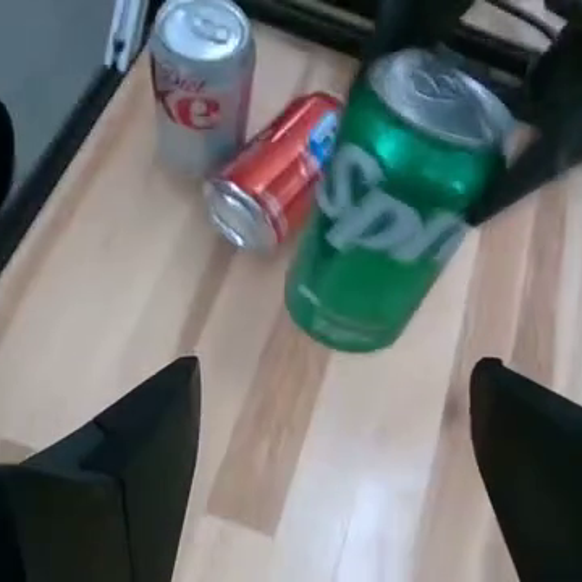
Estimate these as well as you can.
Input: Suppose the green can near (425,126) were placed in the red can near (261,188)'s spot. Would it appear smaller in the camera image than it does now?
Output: Yes
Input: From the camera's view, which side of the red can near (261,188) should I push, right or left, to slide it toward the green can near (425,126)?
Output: Left
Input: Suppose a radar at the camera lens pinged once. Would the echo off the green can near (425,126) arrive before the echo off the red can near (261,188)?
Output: Yes
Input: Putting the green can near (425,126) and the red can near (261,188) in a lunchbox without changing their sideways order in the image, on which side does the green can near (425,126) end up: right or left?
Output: Right
